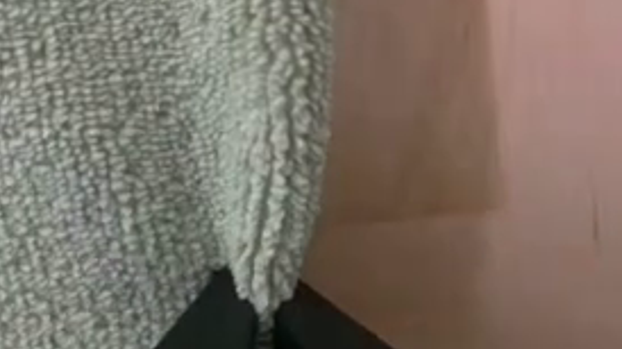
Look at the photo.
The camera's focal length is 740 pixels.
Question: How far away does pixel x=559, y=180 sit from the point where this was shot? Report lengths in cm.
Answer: Roughly 11.2 cm.

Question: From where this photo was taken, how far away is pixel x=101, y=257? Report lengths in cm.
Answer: Roughly 10.4 cm.

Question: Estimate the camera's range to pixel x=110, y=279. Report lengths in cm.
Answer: Roughly 10.5 cm.

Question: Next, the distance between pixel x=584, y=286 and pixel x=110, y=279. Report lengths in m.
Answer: Roughly 0.069 m.

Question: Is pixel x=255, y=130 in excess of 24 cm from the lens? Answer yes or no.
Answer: No.

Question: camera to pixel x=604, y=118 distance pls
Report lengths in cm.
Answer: Roughly 11.3 cm.

